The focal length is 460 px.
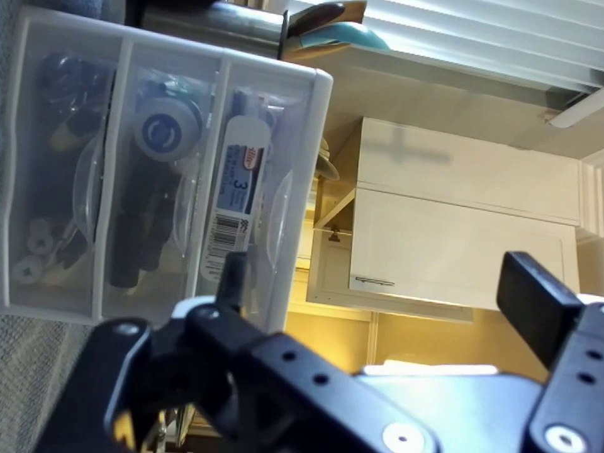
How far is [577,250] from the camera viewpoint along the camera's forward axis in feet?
6.66

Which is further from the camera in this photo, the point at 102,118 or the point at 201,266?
the point at 201,266

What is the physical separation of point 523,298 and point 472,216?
1861mm

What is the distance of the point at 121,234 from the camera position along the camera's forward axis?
270mm

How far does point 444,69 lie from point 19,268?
1518 millimetres

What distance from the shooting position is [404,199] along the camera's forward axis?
1.87m

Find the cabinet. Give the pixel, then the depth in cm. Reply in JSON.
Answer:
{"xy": [465, 243], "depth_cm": 186.9}

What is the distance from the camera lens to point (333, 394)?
0.08 metres

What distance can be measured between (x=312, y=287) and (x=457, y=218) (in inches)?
36.94

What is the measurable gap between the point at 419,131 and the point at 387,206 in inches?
13.85

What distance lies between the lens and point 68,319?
0.28 meters

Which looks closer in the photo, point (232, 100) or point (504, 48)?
point (232, 100)

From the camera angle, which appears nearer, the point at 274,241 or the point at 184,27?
the point at 274,241

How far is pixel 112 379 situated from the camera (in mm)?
90

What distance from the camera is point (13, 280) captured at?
0.27m

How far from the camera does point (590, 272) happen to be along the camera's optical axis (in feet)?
6.51

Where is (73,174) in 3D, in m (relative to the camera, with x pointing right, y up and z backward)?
(-0.131, 0.030, -0.261)

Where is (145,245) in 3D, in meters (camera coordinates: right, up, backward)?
(-0.093, -0.011, -0.271)
